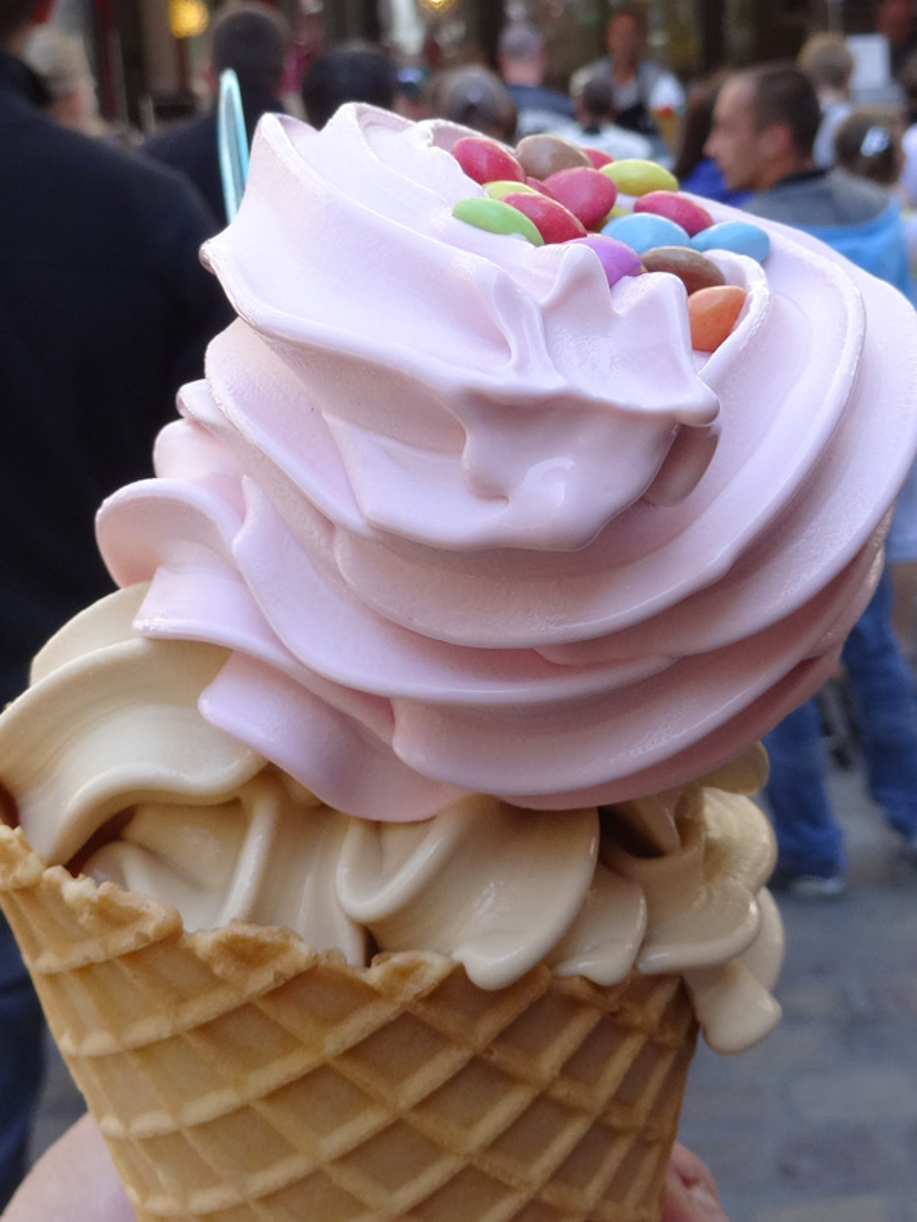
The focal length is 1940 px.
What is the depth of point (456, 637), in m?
0.250
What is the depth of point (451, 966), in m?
0.260
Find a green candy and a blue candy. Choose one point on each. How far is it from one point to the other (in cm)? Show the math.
Green candy: at (497, 217), depth ≈ 25.5 cm
Blue candy: at (645, 231), depth ≈ 27.5 cm
Offset across the image ≈ 2.1 cm
Depth offset = 27.5 − 25.5 = 2.0 cm
Straight-line distance = √(offset across the image² + depth offset²) = √(2.1² + 2.0²) = 2.9 cm
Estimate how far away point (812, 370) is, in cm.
26.3
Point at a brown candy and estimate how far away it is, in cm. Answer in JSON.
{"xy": [683, 266], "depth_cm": 26.7}
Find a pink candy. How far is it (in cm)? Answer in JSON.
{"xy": [547, 216], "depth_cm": 26.4}
